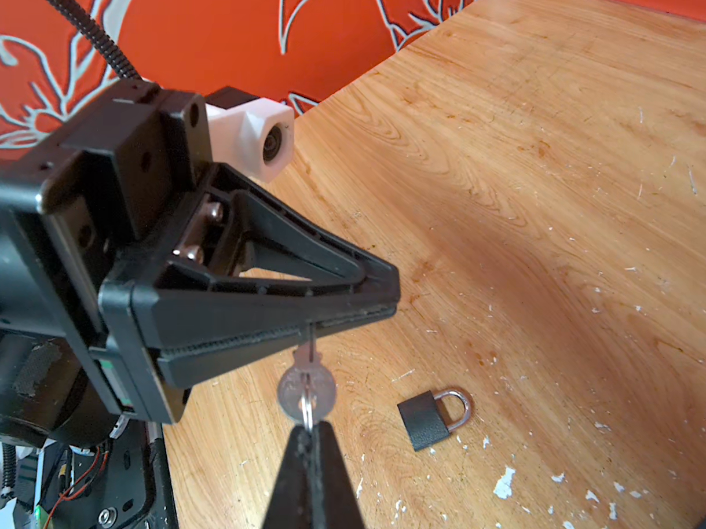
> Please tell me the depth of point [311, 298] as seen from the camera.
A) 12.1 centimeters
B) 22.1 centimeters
A
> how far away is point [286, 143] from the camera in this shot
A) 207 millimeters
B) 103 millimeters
A
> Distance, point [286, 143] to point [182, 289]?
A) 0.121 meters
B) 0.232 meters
A
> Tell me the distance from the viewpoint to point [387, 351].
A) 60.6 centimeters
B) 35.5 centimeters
B
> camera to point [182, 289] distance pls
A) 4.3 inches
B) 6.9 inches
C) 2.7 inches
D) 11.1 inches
A
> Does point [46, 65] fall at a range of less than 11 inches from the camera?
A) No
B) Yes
A
